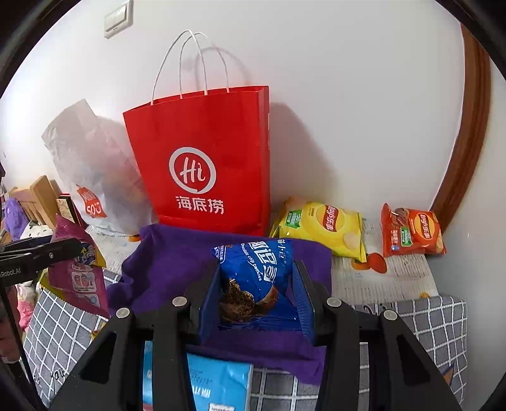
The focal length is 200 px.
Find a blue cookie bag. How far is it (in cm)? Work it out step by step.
Pixel: (257, 268)
Endpoints: (223, 291), (288, 284)
Size in the image = sqrt((288 - 223)**2 + (291 - 284)**2) = 65 px
Real size ~ 3.6 cm
Distance from the camera = focal length * real size / size in the image = 200 * 3.6 / 65 = 11.1 cm
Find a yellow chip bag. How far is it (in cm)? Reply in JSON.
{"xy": [331, 226], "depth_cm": 35.1}
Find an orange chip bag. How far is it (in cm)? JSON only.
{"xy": [410, 231], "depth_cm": 32.4}
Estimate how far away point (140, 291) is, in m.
0.276
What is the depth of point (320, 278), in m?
0.273
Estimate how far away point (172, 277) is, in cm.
31.1
